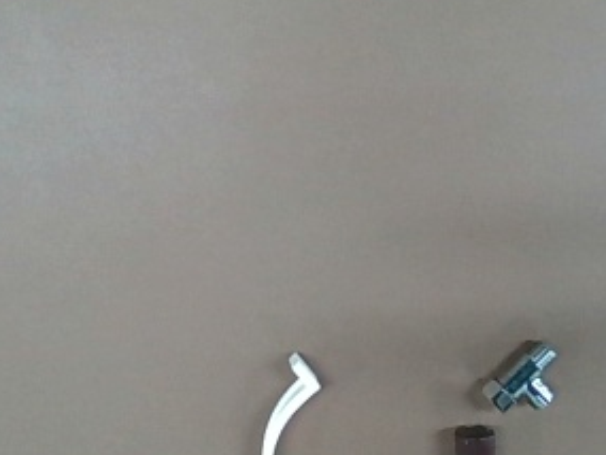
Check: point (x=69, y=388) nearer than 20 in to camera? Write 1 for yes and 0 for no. 0
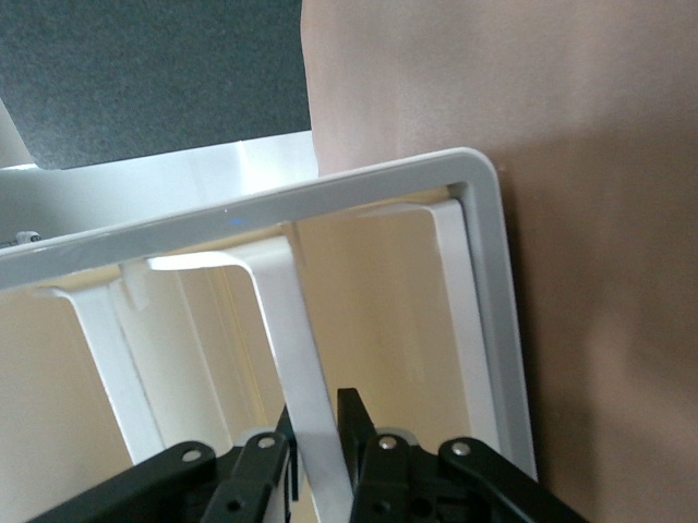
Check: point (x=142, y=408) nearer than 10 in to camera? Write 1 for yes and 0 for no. 1
